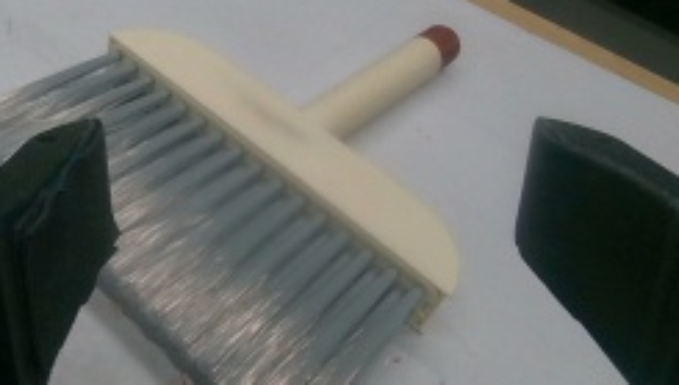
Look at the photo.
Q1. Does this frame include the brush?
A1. Yes.

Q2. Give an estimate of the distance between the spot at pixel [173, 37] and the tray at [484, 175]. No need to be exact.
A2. Tray not visible.

